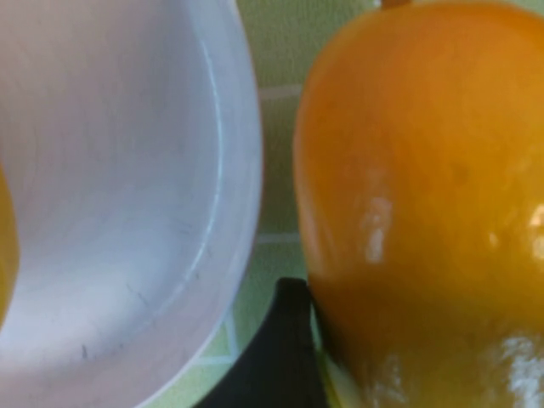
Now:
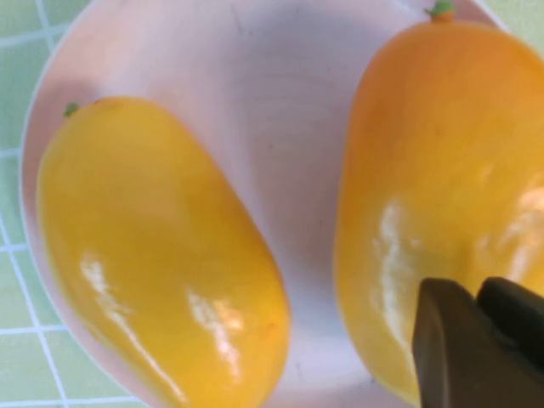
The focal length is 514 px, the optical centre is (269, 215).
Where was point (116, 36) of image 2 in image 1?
out of view
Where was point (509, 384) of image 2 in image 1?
on the gripper
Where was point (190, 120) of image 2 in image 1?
out of view
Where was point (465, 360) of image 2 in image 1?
on the gripper
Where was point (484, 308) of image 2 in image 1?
on the gripper
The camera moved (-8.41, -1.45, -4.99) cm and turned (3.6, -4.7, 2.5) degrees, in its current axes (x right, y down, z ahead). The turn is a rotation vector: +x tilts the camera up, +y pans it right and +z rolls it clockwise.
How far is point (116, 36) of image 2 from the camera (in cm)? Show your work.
Match in image 1: out of view, so can't triangulate
Depth by eye ≈ 18.2 cm
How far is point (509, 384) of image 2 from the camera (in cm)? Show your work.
Match in image 1: it moves with the camera, so can't triangulate
Depth by eye ≈ 7.1 cm
